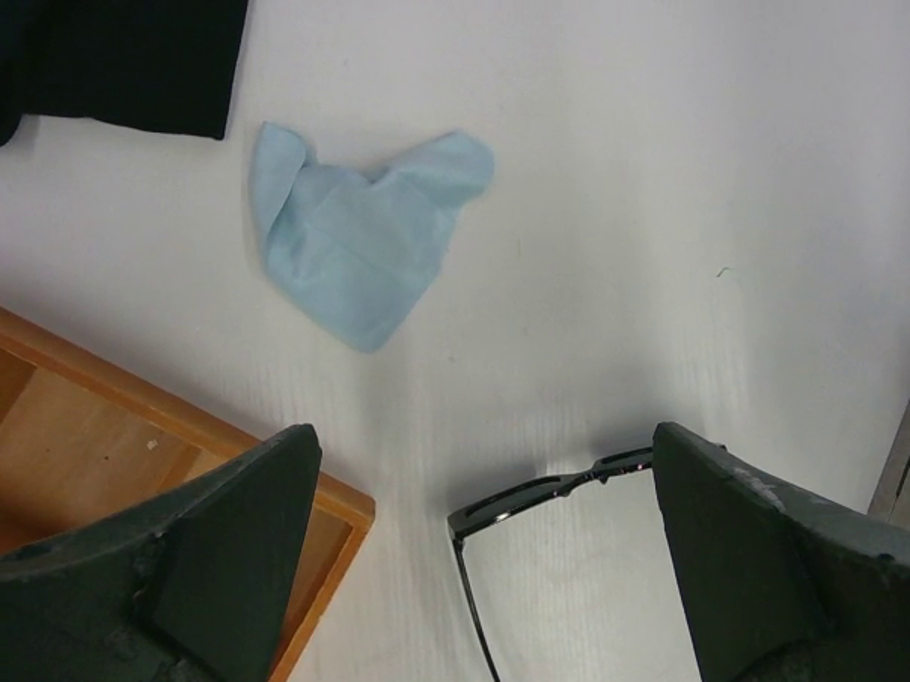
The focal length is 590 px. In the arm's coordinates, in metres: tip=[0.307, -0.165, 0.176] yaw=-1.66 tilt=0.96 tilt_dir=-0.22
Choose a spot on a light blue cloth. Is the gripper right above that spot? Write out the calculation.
Light blue cloth: pixel (353, 241)
Spot straight below the gripper: (430, 418)
Error right in the picture ≈ -0.039 m
Error up in the picture ≈ 0.089 m
Picture right, in the arm's axes = (cos(yaw), sin(yaw)) = (cos(-1.66), sin(-1.66)) = (-0.089, -0.996)
Picture up, in the arm's axes = (-sin(yaw), cos(yaw)) = (0.996, -0.089)
Move = error right × picture right + error up × picture up = -0.039 × (-0.089, -0.996) + 0.089 × (0.996, -0.089) = (0.092, 0.031) m
Target = tip + move = (0.307, -0.165) + (0.092, 0.031) = (0.399, -0.134) m
Length of the move = √(0.092² + 0.031²) = 0.097 m
Lined up (within 0.02 m)? 0.097 ≥ 0.02, so no
